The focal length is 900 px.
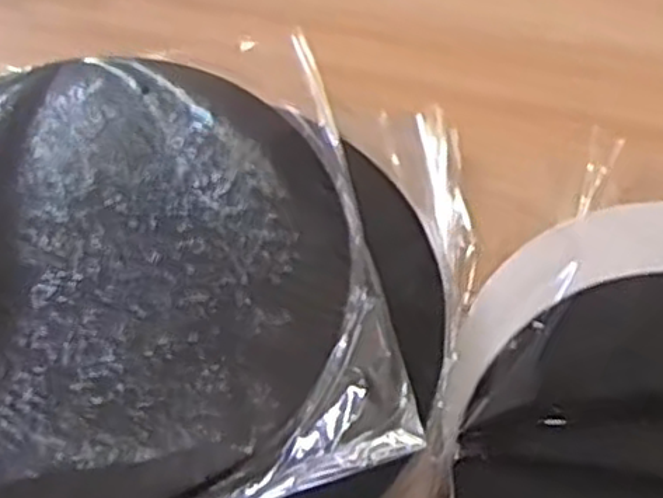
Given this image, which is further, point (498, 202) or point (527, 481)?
point (498, 202)

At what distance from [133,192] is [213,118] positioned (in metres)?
0.071

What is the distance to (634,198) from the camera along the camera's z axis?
1.890 ft

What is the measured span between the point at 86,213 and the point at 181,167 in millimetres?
62

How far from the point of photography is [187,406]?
467mm

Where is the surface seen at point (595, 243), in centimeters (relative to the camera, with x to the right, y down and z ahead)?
(16.2, -0.4, 55.2)

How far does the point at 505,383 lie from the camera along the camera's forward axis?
1.638 feet

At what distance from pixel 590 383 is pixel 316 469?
6.77 inches

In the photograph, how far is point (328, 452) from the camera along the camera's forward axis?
45.4cm

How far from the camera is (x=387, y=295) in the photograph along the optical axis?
19.98 inches

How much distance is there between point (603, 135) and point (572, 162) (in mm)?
34

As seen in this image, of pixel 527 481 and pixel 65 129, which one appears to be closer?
pixel 527 481

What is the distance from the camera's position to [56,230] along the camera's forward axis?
51.6cm

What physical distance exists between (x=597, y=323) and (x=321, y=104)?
218 millimetres

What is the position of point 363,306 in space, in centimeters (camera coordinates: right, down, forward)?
(1.8, 3.2, 49.9)

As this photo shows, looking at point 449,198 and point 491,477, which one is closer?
point 491,477

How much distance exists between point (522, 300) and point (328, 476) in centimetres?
16.2

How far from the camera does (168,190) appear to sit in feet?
1.761

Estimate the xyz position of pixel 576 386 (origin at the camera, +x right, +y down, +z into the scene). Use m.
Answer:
(0.139, 0.078, 0.512)

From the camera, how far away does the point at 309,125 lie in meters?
0.567

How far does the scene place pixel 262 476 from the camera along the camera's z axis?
45.2cm
